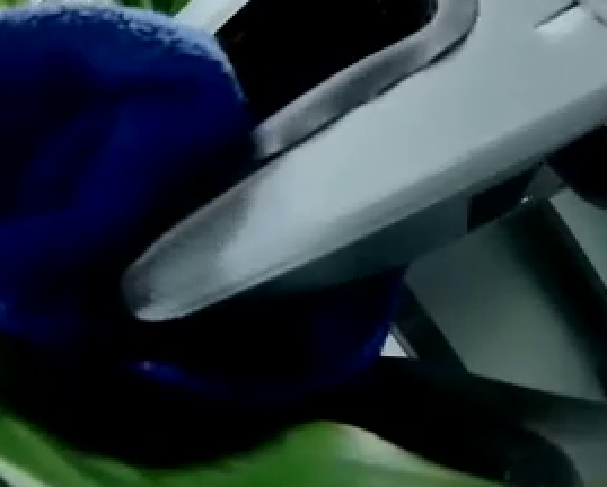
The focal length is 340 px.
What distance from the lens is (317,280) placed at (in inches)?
2.51

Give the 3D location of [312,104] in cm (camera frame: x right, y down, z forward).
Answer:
(0.1, -2.6, 6.0)

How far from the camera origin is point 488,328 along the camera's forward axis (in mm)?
852

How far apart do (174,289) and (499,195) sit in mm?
67

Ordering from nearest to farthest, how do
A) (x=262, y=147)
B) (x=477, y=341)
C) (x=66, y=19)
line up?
1. (x=66, y=19)
2. (x=262, y=147)
3. (x=477, y=341)

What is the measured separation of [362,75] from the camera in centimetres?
5.7

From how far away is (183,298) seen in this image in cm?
6.3

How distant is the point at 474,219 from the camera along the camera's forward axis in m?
0.065

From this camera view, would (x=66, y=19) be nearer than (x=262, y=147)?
Yes

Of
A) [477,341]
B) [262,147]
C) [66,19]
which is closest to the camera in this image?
[66,19]

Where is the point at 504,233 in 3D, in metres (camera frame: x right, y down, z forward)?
(0.656, -0.019, 1.001)

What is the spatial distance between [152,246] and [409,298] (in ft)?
2.496

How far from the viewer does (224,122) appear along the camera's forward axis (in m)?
0.060

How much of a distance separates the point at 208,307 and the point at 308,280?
0.019 m

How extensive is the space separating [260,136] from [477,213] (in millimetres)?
45

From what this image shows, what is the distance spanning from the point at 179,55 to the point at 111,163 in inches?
0.88

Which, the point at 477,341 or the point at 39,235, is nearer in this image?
the point at 39,235

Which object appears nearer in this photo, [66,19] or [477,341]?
[66,19]

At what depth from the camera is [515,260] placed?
96.9 cm

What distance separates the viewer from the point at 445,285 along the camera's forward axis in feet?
2.834

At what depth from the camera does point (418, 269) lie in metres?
0.857

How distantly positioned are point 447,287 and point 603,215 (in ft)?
3.601

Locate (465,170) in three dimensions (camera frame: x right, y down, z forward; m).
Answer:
(0.025, -0.011, 0.049)
